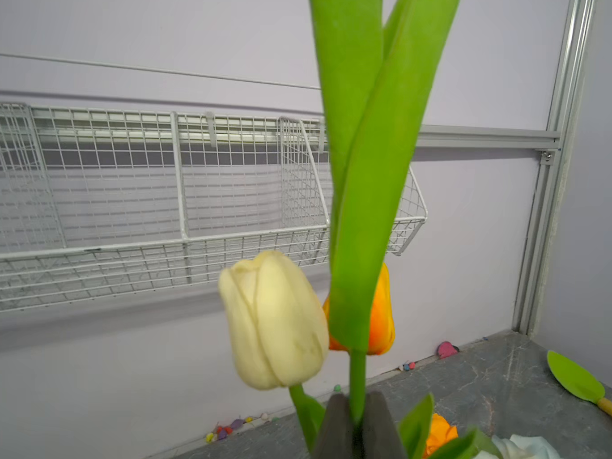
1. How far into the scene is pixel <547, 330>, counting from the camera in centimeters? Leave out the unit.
56.7
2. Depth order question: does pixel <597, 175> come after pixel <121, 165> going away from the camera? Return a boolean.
True
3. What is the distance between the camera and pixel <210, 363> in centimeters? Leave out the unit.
43.9
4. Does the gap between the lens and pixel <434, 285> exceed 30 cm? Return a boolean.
True
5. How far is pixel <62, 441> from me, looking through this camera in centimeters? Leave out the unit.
39.5
